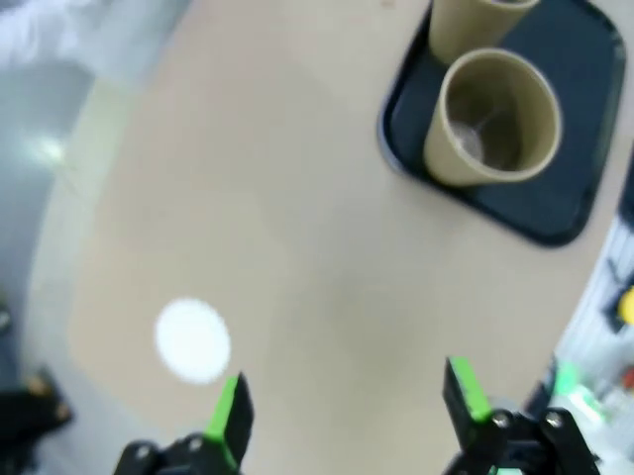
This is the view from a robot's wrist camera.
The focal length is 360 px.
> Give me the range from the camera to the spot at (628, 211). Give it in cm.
about 44.1 centimeters
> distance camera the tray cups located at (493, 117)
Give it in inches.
about 12.4 inches
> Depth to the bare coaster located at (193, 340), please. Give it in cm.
about 41.1 centimeters
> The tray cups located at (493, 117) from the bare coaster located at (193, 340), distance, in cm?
about 42.0 centimeters
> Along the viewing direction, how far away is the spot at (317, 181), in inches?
about 14.7 inches
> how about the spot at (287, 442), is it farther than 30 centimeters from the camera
yes
